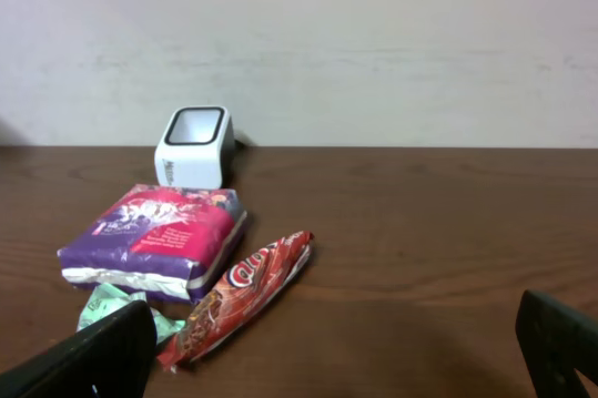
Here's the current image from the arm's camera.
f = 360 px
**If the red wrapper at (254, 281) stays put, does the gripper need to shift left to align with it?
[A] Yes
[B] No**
A

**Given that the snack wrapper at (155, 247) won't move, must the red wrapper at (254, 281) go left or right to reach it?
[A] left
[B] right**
A

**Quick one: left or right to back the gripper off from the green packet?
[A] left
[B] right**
B

